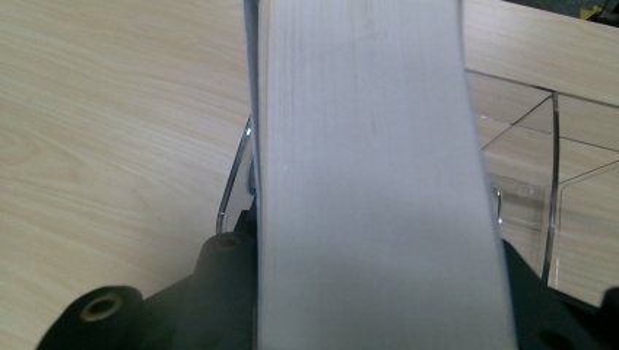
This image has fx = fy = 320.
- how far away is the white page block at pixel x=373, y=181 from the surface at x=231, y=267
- around 3.7cm
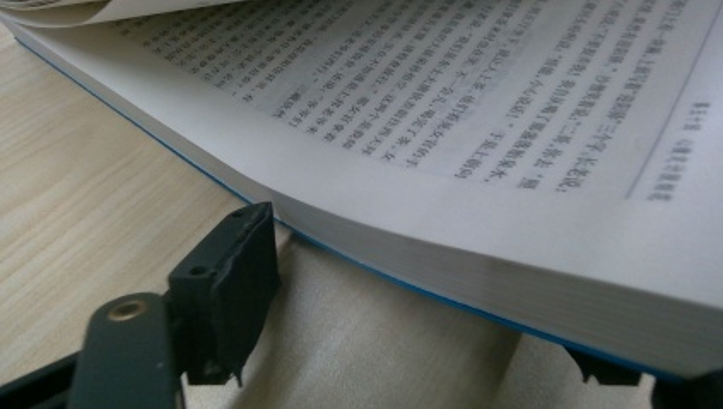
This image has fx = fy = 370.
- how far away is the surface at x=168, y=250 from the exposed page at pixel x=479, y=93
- around 10.1cm
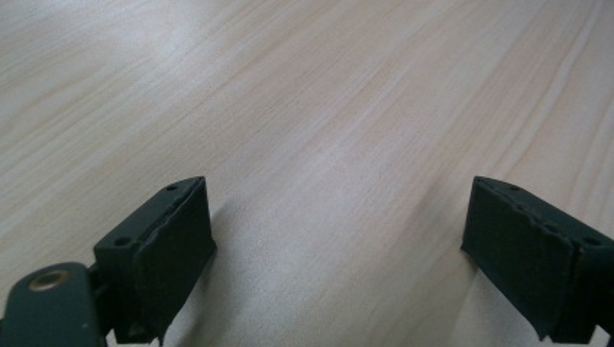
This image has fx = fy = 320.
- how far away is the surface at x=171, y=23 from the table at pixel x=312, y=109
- around 8.8cm
